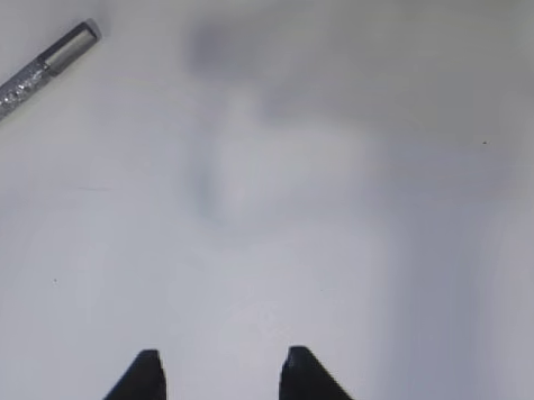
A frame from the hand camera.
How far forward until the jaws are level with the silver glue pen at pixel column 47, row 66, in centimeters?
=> 22.1 centimeters
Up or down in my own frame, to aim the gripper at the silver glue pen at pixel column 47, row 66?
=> up
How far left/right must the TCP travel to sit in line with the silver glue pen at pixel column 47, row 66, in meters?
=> 0.089 meters to the left
